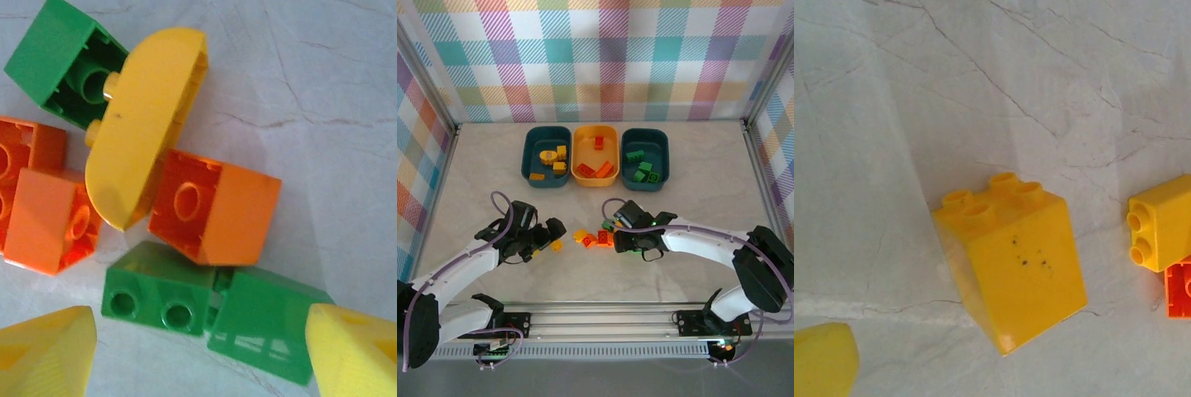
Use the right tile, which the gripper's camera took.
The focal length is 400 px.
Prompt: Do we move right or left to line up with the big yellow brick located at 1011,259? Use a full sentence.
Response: To center on the big yellow brick located at 1011,259, the arm must translate left.

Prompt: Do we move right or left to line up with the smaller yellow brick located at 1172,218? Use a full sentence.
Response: To center on the smaller yellow brick located at 1172,218, the arm must translate right.

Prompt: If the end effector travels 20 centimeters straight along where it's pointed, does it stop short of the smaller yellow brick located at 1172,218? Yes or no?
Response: No

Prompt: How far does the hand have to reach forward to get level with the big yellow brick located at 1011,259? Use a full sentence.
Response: The big yellow brick located at 1011,259 lies ahead of the gripper tips, along the gripper axis, by 2.1 centimeters.

